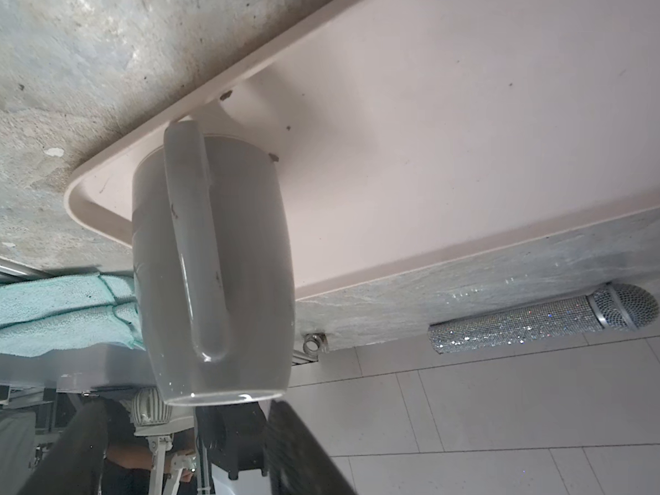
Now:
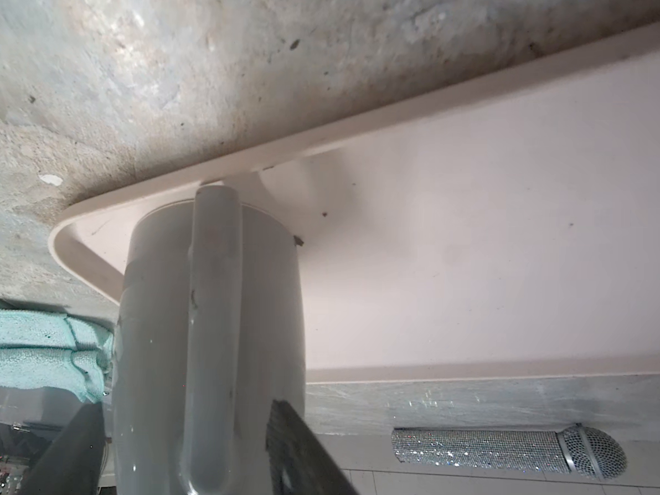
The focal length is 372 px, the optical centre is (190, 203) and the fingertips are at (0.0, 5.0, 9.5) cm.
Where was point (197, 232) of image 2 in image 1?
[168, 161]
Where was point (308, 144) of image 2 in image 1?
[246, 67]
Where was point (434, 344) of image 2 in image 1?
[430, 229]
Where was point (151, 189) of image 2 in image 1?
[133, 138]
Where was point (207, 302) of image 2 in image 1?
[189, 213]
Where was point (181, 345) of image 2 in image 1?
[179, 252]
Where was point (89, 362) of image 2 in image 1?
[129, 313]
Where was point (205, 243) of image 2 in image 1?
[176, 168]
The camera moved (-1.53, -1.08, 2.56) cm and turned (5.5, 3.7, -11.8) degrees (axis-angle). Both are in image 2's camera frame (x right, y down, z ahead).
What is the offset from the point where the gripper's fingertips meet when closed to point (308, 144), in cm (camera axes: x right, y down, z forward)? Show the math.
Match in image 1: (246, 67)
Lens distortion: small
With the camera's turn undone = (246, 67) rotated by (-5.5, -3.7, 11.8) degrees = (243, 118)
Disparity in x = 243 − 308 = -65 px
Pixels from centre = 243 − 190 = 53 px
Depth = (focal length × move right − pixels from centre × move ahead) / disparity = (372 × (-1.53) − 53 × 2.56) / (-65) = (-569.16 − 135.68) / (-65) = -704.84 / (-65) = 10.8 cm
Right of the camera = (x − centre x) × depth / focal length = (308 − 190) × 10.8 / 372 = 3.4 cm
Down from the camera = (y − centre y) × depth / focal length = (144 − 203) × 10.8 / 372 = -1.7 cm
From the fingertips = (right, down, depth) − fingertips = (3.4, -1.7, 10.8) − (0.0, 5.0, 9.5) = (3.4, -6.7, 1.3) cm
Between the fingers? no
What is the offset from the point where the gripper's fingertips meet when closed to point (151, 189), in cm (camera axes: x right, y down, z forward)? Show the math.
Match in image 1: (133, 138)
Lens distortion: small
With the camera's turn undone = (133, 138) rotated by (-5.5, -3.7, 11.8) degrees = (120, 161)
Disparity in x = 120 − 151 = -31 px
Pixels from centre = 120 − 190 = -70 px
Depth = (focal length × move right − pixels from centre × move ahead) / disparity = (372 × (-1.53) − (-70) × 2.56) / (-31) = (-569.16 − (-179.2)) / (-31) = -389.96 / (-31) = 12.6 cm
Right of the camera = (x − centre x) × depth / focal length = (151 − 190) × 12.6 / 372 = -1.3 cm
Down from the camera = (y − centre y) × depth / focal length = (189 − 203) × 12.6 / 372 = -0.5 cm
From the fingertips = (right, down, depth) − fingertips = (-1.3, -0.5, 12.6) − (0.0, 5.0, 9.5) = (-1.3, -5.5, 3.1) cm
Between the fingers? no
